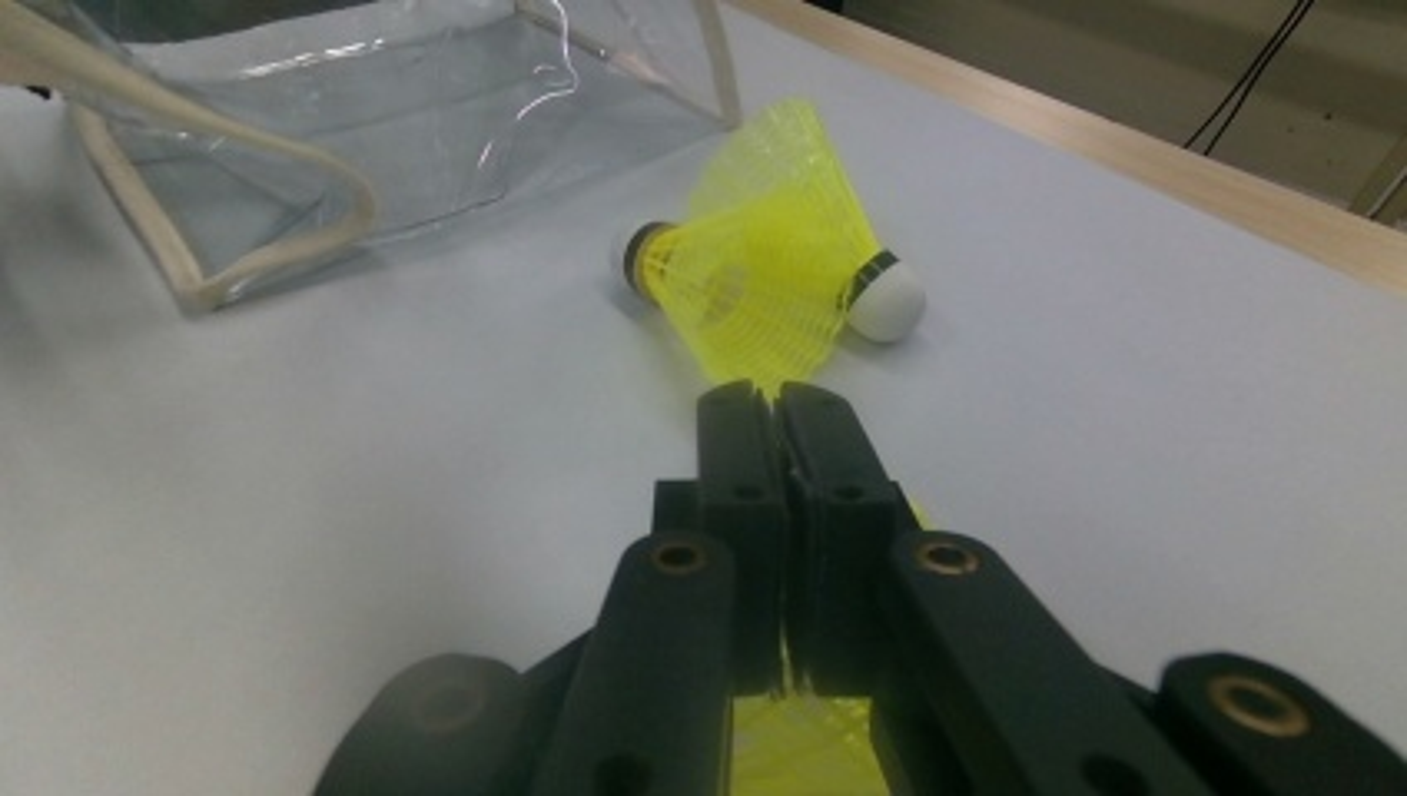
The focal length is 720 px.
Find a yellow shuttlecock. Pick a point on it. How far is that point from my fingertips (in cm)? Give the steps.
Where the fingertips would meet: pixel (759, 439), depth ≈ 11.2 cm
Yellow shuttlecock: pixel (774, 270), depth ≈ 23.6 cm
Forward = object depth - fingertip depth = 23.6 - 11.2 = 12.4 cm
Right of the fingertips ≈ 1.5 cm
Down from the fingertips ≈ -4.8 cm
Total distance = √(forward² + right² + down²) = √(12.4² + 1.5² + (-4.8)²) = 13.4 cm
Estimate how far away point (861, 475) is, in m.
0.086
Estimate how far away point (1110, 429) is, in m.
0.219
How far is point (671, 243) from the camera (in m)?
0.228
